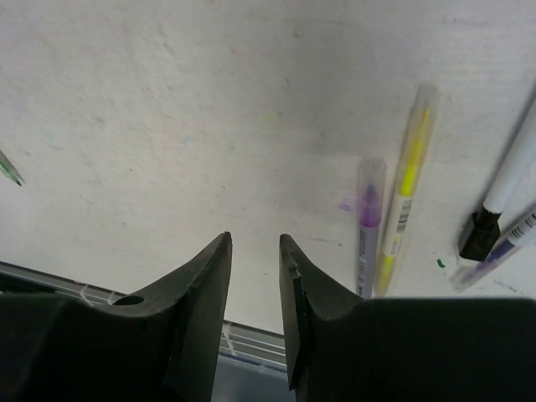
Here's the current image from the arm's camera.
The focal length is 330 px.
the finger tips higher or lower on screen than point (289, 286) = higher
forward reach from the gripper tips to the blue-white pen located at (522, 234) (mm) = 9
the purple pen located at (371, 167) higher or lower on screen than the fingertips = higher
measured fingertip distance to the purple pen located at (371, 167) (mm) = 74
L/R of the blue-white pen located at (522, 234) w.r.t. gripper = right
